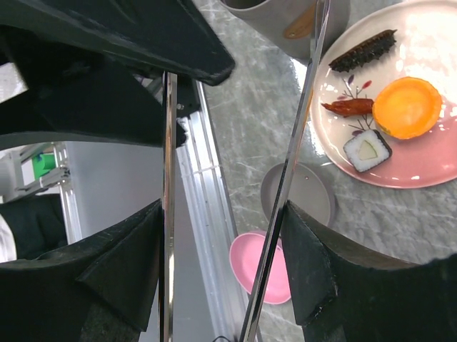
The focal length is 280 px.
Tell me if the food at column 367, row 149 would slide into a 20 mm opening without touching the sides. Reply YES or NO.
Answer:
NO.
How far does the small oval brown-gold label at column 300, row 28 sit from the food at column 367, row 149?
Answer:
Estimated: 155 mm.
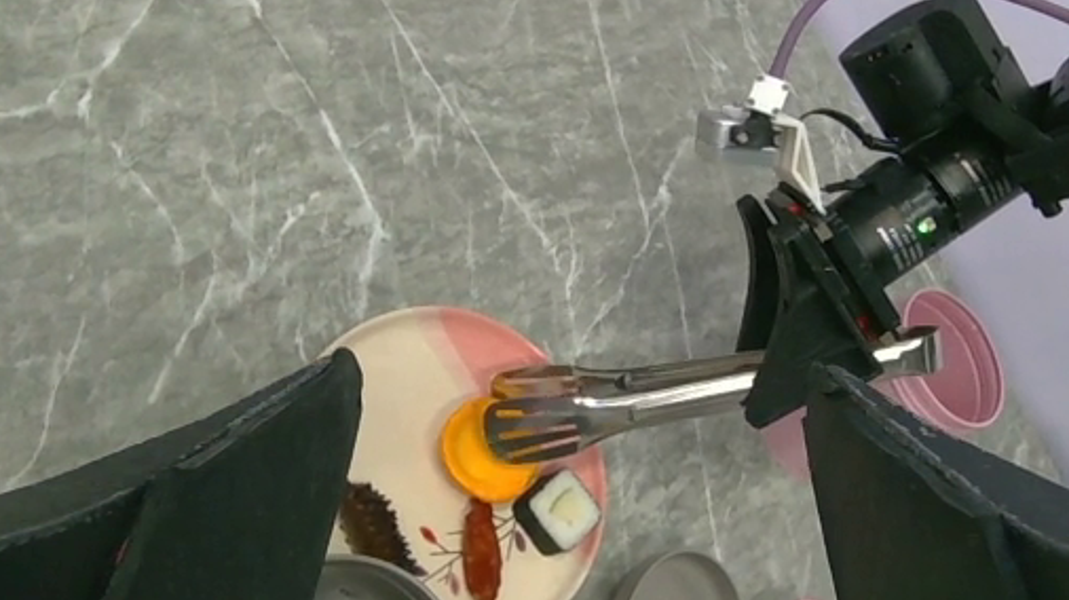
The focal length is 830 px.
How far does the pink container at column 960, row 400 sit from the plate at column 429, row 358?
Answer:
Estimated: 383 mm.
